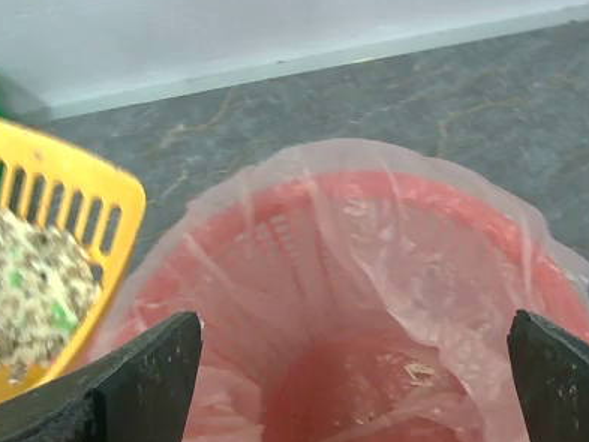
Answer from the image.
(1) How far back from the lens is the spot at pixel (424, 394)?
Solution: The spot at pixel (424, 394) sits about 18.6in away.
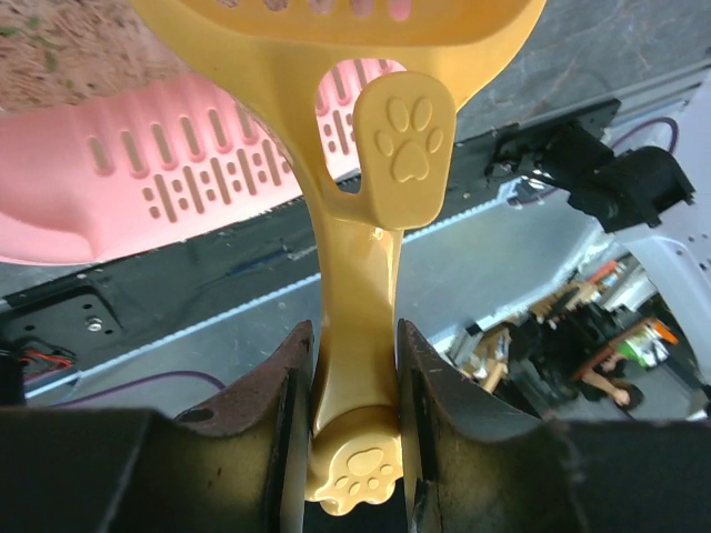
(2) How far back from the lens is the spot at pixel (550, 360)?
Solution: The spot at pixel (550, 360) sits about 145.2in away.
